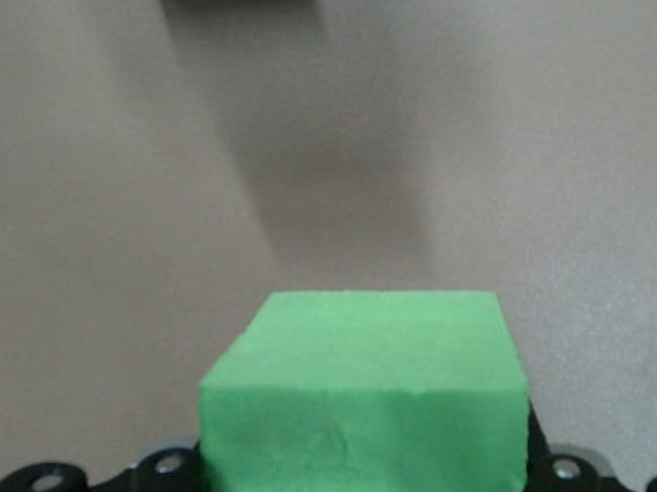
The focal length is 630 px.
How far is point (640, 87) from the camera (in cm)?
23.9
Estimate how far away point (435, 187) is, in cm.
25.1
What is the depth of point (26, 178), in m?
0.261
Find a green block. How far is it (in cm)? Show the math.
Position in the image: (362, 418)
Edge pixels: (202, 432), (527, 432)
Span in the image = 527 − 202 = 325 px
Actual span ≈ 5.7 cm
Depth = focal length × actual span / span in the image = 630 × 5.7 / 325 = 11.0 cm
